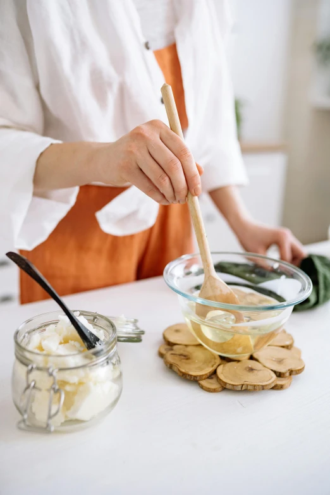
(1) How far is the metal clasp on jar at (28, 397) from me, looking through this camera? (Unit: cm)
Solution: 63.1 centimeters
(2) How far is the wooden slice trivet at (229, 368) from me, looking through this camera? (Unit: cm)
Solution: 75.8 centimeters
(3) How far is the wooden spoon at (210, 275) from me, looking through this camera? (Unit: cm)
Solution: 80.9 centimeters
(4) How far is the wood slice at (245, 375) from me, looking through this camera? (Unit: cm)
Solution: 74.6 centimeters
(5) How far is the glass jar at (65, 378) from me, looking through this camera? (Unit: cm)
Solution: 63.6 centimeters
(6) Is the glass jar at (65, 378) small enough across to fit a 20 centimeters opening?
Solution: yes
